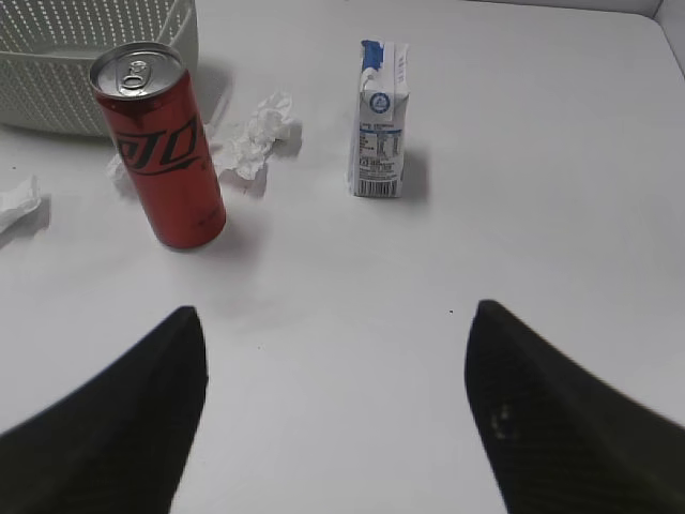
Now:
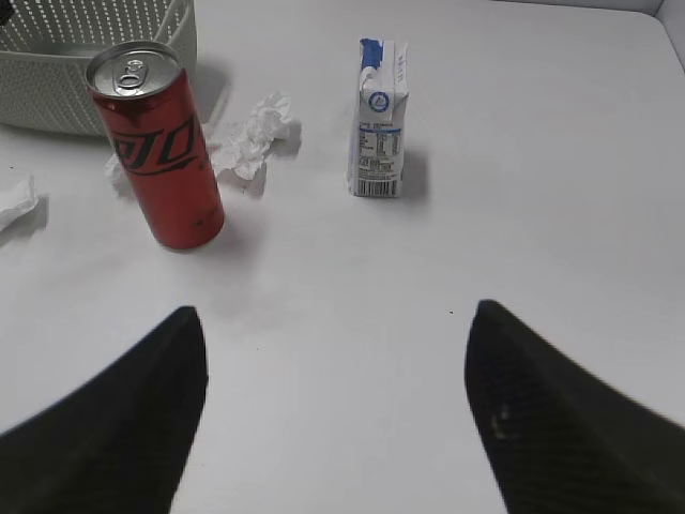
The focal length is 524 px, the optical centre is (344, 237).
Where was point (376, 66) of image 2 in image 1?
[376, 68]
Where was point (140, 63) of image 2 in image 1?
[144, 64]
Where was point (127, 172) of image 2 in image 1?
[130, 173]
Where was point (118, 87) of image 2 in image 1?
[121, 87]
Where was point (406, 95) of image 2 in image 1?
[406, 96]
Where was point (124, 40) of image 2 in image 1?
[126, 41]
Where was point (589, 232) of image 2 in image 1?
[588, 233]
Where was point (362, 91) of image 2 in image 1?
[363, 92]
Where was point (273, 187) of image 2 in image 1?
[274, 188]
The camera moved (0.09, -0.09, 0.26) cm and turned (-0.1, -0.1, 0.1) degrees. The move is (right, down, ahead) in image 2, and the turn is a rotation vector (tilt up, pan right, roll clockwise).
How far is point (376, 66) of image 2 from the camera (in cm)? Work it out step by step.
Same point in image 1: (376, 68)
Lens distortion: small
Corrected for the turn = (376, 68) rotated by (0.1, 0.1, -0.1) degrees = (377, 67)
Disparity in x = 377 - 376 = 1 px, too small to triangulate
Depth by eye ~ 36.3 cm
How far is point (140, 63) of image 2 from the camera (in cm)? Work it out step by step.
Same point in image 1: (144, 64)
Lens distortion: small
Corrected for the turn = (144, 64) rotated by (0.1, 0.1, -0.1) degrees = (145, 63)
Disparity in x = 145 - 140 = 5 px, too small to triangulate
Depth by eye ~ 30.3 cm
